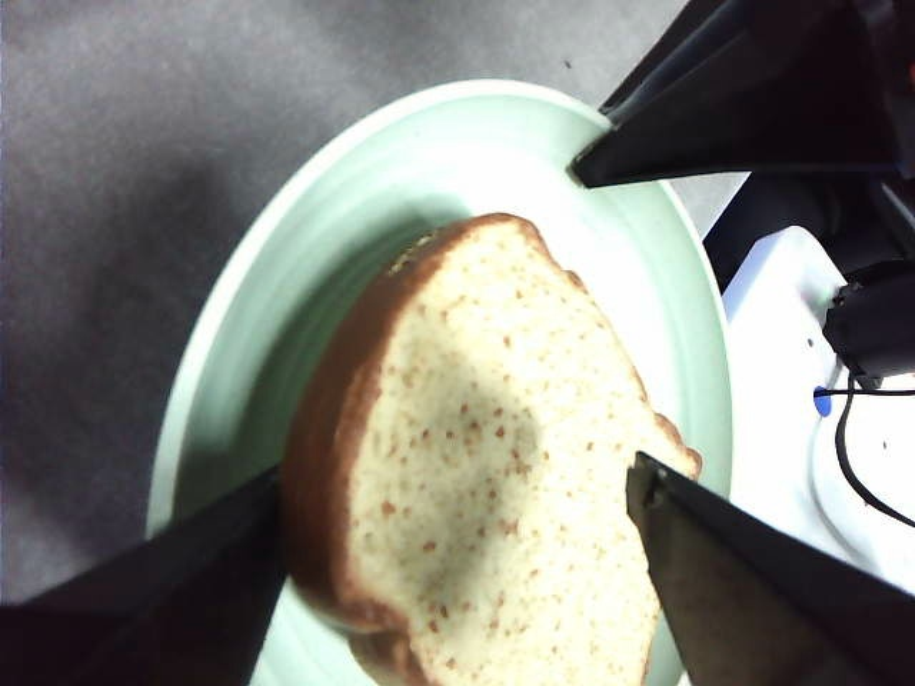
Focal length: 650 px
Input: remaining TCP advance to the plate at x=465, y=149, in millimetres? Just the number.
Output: 56
